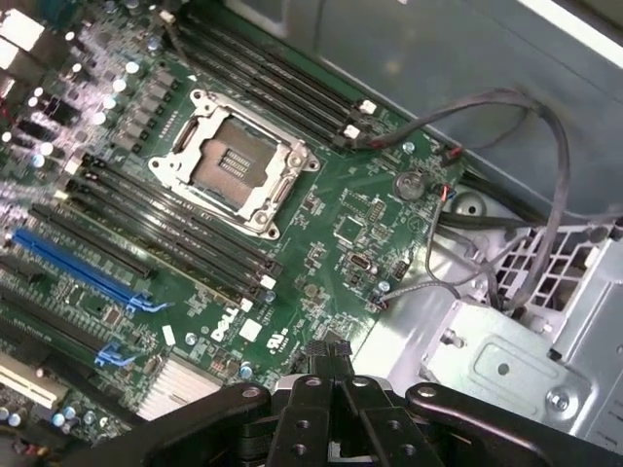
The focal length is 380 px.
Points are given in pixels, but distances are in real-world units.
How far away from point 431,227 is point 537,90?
0.105m

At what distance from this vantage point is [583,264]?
0.704 feet

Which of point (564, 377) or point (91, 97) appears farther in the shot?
point (91, 97)

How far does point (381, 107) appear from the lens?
27.7cm

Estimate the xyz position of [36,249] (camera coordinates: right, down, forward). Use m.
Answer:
(-0.184, 0.008, 0.254)

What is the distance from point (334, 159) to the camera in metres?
0.275

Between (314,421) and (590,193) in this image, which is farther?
(590,193)

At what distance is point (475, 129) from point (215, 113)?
0.173m

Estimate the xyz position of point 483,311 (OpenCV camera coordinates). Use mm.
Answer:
(89, 38, 197)

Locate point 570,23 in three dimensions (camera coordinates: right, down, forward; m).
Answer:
(0.091, -0.075, 0.132)

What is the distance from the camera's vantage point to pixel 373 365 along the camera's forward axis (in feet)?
0.940

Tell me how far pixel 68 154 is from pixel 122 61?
75 mm

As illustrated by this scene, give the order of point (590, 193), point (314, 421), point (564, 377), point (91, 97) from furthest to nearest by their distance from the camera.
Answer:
point (91, 97) > point (590, 193) > point (564, 377) > point (314, 421)

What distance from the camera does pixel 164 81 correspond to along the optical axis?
26.1 cm

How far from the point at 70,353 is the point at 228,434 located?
0.753 feet

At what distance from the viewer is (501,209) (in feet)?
0.991

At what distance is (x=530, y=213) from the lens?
11.76 inches

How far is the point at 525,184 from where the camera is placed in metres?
0.274

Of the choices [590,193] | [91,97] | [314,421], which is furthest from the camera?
[91,97]

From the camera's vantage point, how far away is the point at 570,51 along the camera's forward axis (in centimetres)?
14.8

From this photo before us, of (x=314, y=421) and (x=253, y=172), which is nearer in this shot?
(x=314, y=421)

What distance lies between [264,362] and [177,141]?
16.6 cm

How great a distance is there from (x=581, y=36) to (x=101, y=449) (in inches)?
7.42
